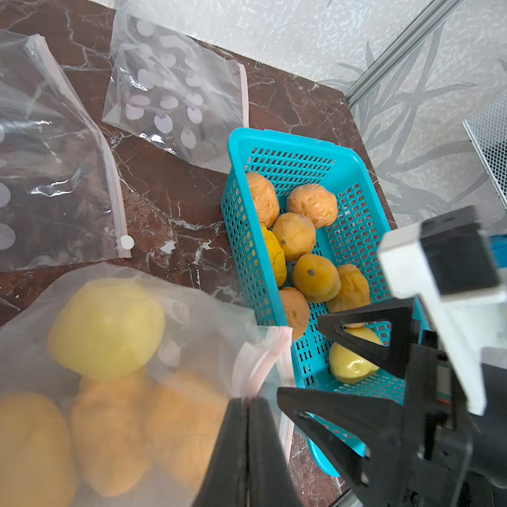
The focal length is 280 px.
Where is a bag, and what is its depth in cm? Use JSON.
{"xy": [178, 90], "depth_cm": 41.7}
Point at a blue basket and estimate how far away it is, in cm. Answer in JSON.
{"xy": [291, 159], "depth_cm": 40.7}
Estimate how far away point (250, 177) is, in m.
0.369
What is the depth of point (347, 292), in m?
0.414
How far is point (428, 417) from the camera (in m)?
0.139
